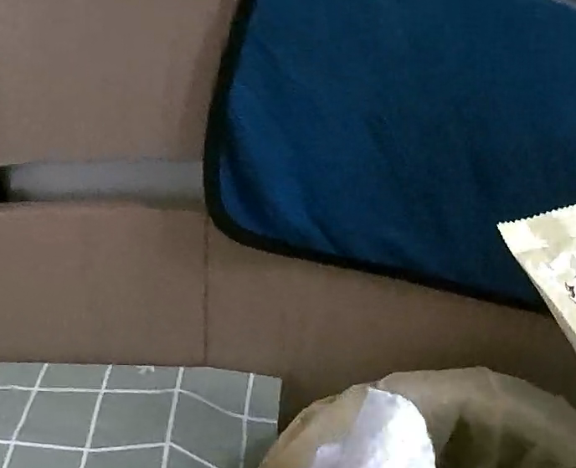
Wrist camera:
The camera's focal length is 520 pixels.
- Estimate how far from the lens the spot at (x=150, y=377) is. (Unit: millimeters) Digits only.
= 314
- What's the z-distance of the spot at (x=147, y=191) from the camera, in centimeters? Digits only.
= 29.6
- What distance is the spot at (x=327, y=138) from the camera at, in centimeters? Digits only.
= 27.4
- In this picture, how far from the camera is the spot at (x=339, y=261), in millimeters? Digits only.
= 309
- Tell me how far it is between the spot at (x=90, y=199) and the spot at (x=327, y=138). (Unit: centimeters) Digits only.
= 14.3
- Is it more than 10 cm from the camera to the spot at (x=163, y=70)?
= Yes.
